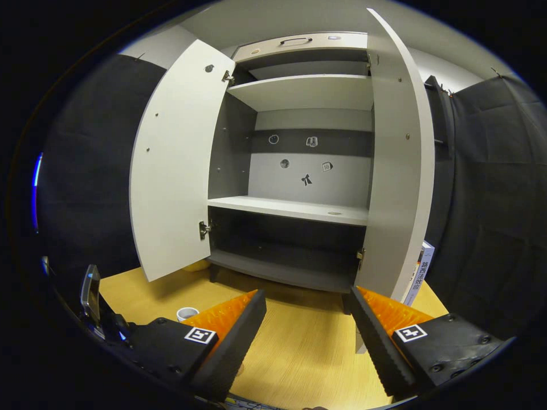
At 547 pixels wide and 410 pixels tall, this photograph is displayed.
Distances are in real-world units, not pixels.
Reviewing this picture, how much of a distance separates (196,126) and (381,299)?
1.872ft

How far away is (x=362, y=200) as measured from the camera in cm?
60.7

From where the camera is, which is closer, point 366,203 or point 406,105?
point 406,105

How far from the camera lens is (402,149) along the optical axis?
6.76 inches

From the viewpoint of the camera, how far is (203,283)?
2.197 ft

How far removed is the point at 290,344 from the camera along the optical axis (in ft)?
1.179

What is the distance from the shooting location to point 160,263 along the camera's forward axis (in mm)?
411

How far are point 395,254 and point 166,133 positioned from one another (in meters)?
0.532

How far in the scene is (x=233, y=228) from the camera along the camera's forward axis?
738mm

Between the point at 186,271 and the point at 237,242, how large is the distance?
1.051 feet

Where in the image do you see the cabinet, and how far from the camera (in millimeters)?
(303,165), 678 millimeters

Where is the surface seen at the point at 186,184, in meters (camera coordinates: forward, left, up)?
(0.472, 0.251, 0.065)

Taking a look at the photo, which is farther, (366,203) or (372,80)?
(366,203)

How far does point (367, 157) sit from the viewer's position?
0.575 metres

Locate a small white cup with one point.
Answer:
(188,313)

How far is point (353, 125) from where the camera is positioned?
577mm

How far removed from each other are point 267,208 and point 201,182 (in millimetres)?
229

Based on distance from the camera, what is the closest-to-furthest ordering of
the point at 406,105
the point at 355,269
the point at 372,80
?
the point at 406,105
the point at 372,80
the point at 355,269

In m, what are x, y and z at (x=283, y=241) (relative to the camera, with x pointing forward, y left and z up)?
(0.808, -0.043, -0.186)
